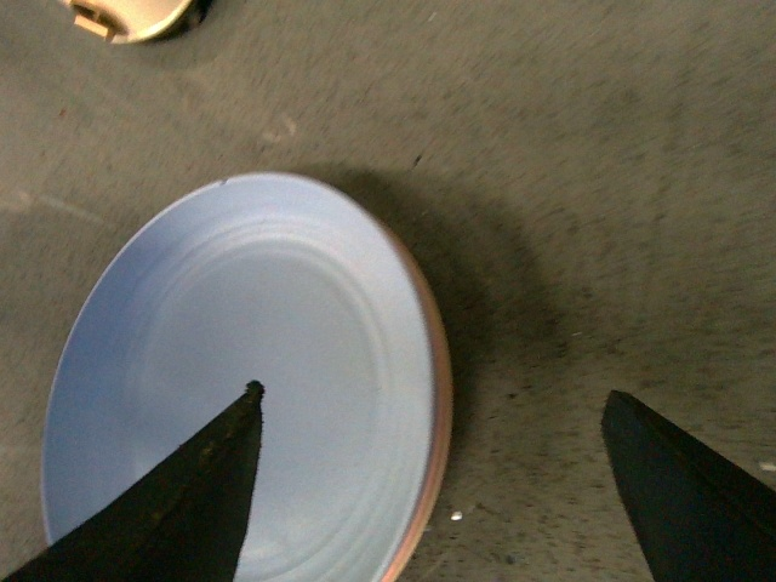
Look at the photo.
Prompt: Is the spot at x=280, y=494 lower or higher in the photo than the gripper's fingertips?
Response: In the photo, the spot at x=280, y=494 appears lower than the gripper's fingertips.

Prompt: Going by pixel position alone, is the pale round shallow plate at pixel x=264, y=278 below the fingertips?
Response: No.

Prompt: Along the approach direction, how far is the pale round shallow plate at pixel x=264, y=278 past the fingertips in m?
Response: 0.149 metres or so.

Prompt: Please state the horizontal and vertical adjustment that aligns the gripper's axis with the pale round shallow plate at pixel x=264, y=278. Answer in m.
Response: Go 0.074 metres left and 0.049 metres down.

